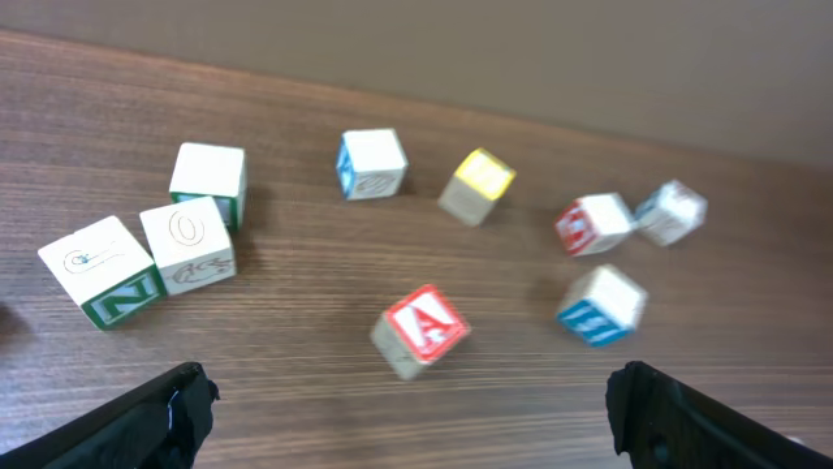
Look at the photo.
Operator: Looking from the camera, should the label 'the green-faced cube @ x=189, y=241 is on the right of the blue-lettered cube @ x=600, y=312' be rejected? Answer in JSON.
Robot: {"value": "yes"}
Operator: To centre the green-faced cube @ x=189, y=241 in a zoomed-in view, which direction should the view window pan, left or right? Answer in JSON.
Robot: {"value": "left"}
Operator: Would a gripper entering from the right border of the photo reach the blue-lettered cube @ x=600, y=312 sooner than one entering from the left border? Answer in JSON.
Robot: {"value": "yes"}
